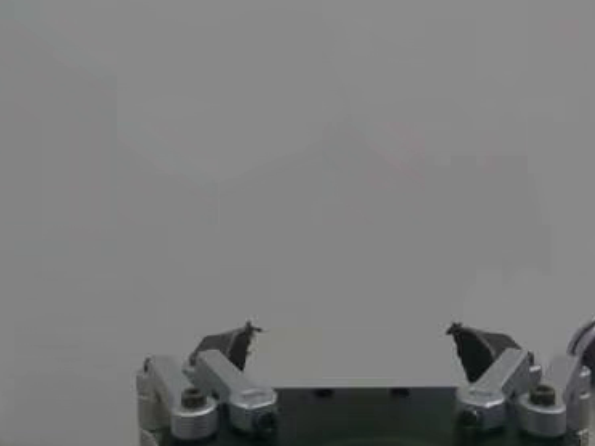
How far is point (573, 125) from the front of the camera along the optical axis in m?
0.61

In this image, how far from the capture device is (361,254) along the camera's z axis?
644mm

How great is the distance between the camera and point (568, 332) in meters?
0.64

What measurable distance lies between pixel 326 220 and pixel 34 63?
15.85 inches

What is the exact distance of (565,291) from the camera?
631 millimetres

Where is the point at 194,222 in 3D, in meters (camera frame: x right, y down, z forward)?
(-0.125, -0.001, 0.654)

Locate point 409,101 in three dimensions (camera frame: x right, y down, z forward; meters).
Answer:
(0.136, -0.146, 0.626)

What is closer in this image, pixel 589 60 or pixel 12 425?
pixel 589 60

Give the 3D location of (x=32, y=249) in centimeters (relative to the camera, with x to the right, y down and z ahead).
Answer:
(-32.7, 3.2, 66.8)

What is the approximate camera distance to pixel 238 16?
0.63m

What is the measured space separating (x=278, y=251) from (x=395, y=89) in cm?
24.2

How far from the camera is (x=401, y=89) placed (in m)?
0.63

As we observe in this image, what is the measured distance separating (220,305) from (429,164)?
0.31 metres

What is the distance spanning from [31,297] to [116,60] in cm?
31.1

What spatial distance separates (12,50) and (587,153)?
70.8 cm

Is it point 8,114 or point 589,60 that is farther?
point 8,114

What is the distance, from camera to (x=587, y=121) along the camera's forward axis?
0.61 m

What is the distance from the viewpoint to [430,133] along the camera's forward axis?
62.7cm

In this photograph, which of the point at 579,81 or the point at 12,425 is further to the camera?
the point at 12,425

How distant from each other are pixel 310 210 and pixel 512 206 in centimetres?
24.6

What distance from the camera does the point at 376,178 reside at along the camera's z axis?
636 mm
